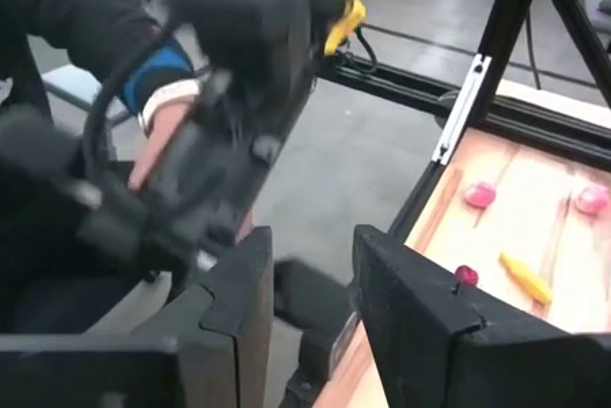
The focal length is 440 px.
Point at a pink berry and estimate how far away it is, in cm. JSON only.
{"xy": [591, 201], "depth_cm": 50.2}
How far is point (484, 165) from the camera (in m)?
0.57
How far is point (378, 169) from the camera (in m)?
1.89
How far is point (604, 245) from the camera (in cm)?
47.0
